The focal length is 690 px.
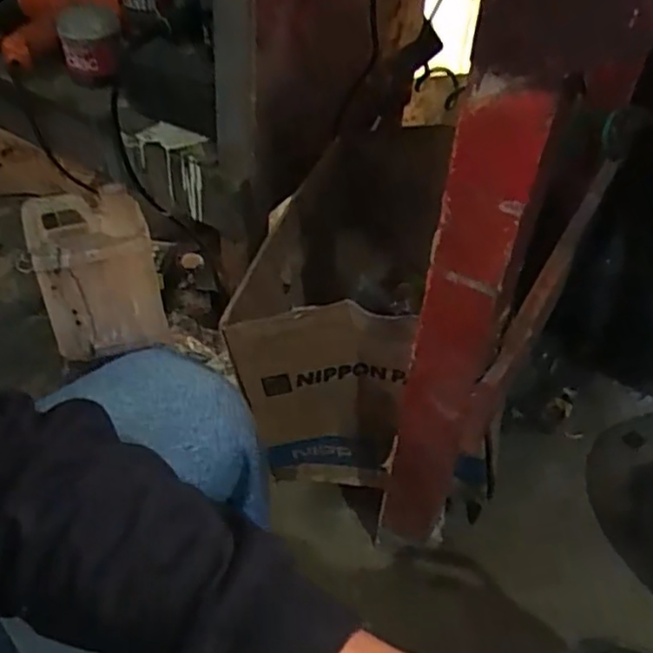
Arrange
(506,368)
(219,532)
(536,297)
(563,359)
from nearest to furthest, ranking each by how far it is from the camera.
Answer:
(219,532) < (506,368) < (536,297) < (563,359)

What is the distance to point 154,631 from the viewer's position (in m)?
0.279

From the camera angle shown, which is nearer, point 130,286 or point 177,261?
point 130,286

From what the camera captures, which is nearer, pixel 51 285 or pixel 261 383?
pixel 261 383

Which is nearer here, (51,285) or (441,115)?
(51,285)

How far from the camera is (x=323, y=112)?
726mm

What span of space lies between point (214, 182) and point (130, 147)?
12.0cm

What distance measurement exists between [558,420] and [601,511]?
0.417 feet

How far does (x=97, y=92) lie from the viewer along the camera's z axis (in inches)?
32.89

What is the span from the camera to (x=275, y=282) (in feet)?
2.401

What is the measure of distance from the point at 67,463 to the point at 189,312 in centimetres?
72.8

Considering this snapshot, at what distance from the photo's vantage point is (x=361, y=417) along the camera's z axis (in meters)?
0.692

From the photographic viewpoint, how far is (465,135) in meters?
0.389

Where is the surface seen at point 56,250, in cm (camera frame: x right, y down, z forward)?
(-31.6, -8.9, 80.5)

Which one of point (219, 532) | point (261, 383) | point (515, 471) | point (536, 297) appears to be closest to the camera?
point (219, 532)

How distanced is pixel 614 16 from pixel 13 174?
3.479ft

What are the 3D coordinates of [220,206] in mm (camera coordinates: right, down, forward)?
(-121, -138, 786)

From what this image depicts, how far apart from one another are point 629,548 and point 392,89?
0.676 meters

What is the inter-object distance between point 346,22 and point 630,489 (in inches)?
26.21

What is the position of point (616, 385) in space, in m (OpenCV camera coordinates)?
(0.385, 0.079, 0.913)

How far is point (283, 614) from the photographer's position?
273 mm

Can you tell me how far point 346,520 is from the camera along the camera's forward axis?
0.784 metres

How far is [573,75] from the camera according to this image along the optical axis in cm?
33.4
